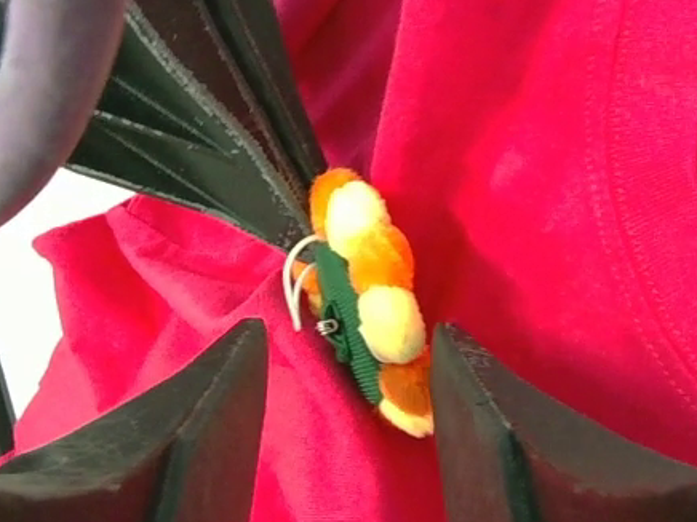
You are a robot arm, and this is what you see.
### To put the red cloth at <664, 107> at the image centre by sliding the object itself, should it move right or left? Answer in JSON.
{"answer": "left"}

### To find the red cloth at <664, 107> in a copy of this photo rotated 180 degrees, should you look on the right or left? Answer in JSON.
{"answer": "left"}

